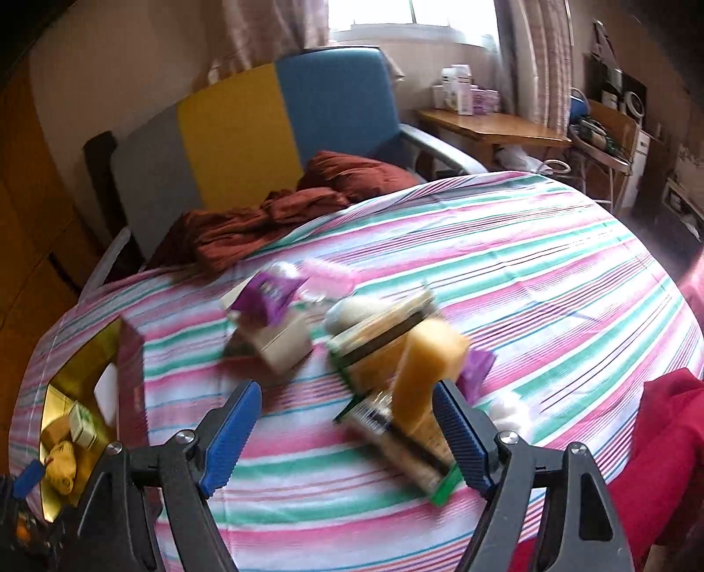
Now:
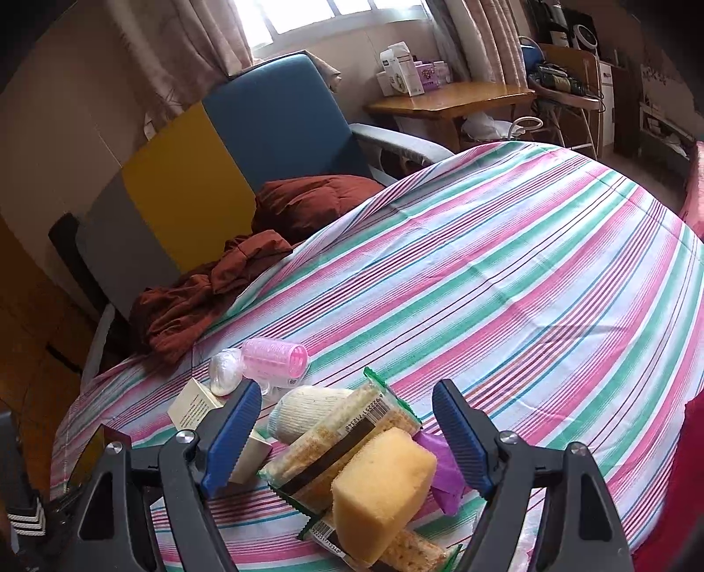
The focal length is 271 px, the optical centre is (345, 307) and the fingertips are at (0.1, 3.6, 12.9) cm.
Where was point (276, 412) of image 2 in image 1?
[337, 308]
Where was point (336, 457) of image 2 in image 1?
[393, 337]
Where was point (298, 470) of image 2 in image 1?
[362, 341]
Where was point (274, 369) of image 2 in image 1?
[331, 283]
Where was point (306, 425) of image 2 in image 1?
[364, 317]
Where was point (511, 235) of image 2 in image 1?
[523, 239]
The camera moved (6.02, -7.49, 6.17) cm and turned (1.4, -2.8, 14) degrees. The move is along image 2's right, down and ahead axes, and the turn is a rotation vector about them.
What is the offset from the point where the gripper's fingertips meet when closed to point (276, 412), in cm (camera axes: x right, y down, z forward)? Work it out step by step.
In image 1: (337, 308)
Lens distortion: too large to triangulate
Depth ≈ 20.0 cm
Right of the camera ≈ -5.5 cm
Down from the camera ≈ 8.4 cm
Offset = (right, down, depth) - fingertips = (-5.5, 8.4, 20.0) - (0.1, 3.6, 12.9) = (-5.6, 4.8, 7.1) cm
Is that point where the fingertips would close? no
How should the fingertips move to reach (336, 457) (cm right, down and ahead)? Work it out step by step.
In image 1: (393, 337)
Lens distortion: too large to triangulate
Depth ≈ 14.9 cm
Right of the camera ≈ -0.5 cm
Down from the camera ≈ 9.3 cm
Offset = (right, down, depth) - fingertips = (-0.5, 9.3, 14.9) - (0.1, 3.6, 12.9) = (-0.6, 5.7, 2.0) cm
Is that point where the fingertips would close? no
